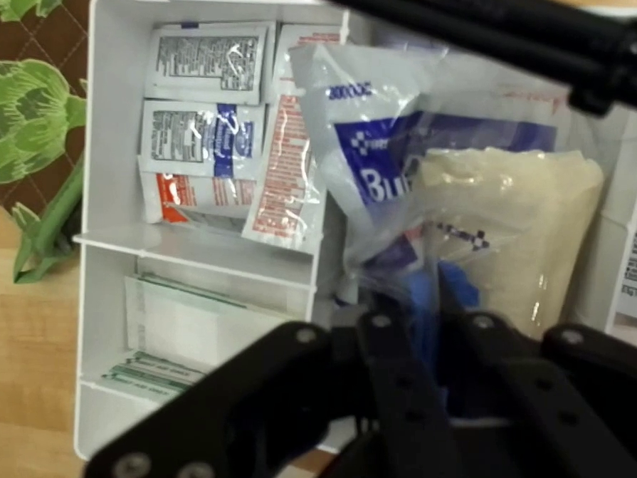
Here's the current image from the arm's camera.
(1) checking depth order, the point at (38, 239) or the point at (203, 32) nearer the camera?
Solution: the point at (203, 32)
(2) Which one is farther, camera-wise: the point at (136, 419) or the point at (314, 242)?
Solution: the point at (136, 419)
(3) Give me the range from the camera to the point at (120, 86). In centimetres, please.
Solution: ~23.7 centimetres
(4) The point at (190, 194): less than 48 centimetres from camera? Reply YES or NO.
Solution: YES
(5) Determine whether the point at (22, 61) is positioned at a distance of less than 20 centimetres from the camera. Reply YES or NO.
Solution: NO
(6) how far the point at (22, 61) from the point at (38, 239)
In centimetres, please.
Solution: ~9.2 centimetres
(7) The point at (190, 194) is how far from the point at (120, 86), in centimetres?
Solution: ~5.7 centimetres
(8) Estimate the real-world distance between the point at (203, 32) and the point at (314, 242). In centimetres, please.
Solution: ~10.8 centimetres
